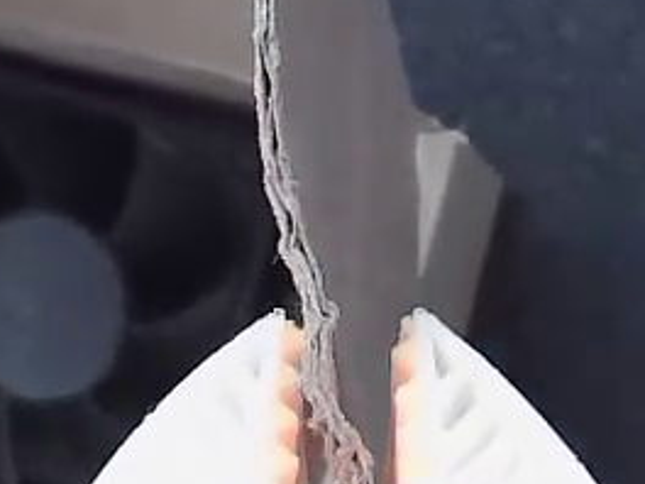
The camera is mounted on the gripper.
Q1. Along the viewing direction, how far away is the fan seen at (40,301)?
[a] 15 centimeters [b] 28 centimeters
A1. [b] 28 centimeters

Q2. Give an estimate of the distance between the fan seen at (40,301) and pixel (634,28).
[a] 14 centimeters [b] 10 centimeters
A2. [a] 14 centimeters

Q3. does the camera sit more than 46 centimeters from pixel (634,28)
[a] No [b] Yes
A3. [a] No

